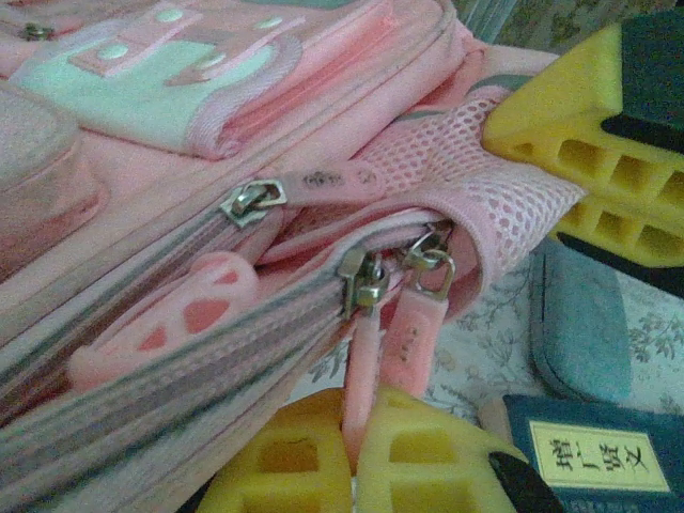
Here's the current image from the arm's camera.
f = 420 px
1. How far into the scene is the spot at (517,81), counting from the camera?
about 5.4 in
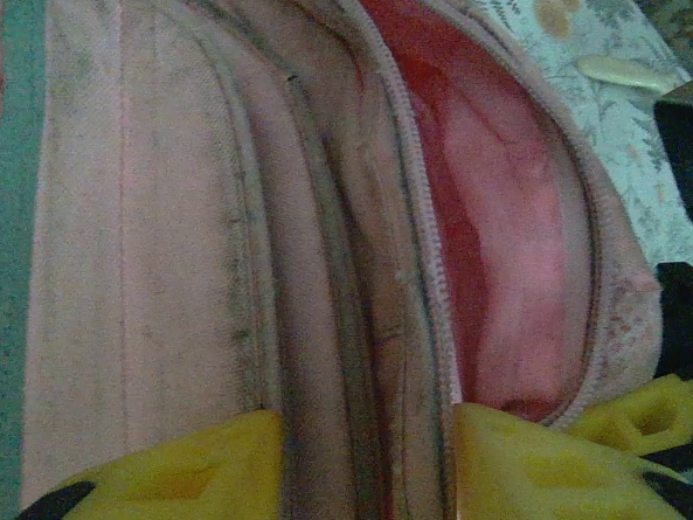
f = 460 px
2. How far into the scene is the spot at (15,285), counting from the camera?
about 4.5 in
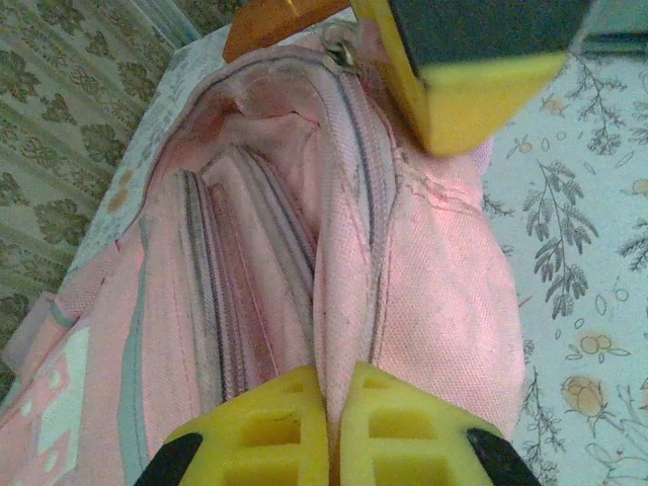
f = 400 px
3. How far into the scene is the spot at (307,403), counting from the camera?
about 2.9 in
